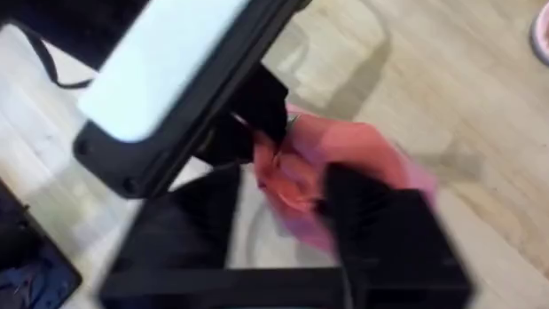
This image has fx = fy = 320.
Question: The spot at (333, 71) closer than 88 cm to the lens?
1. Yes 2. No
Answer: 1. Yes

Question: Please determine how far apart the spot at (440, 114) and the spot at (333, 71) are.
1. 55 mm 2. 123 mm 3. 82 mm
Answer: 2. 123 mm

